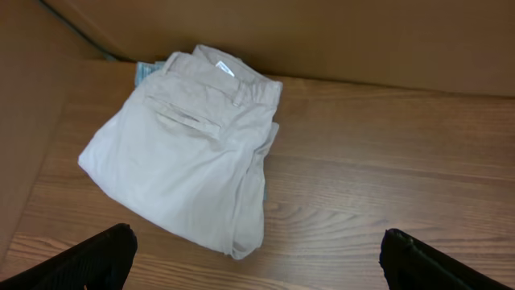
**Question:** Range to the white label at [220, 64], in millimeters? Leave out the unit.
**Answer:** 453

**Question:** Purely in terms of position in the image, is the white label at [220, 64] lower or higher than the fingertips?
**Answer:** Higher

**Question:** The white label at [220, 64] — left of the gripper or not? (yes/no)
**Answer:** Yes

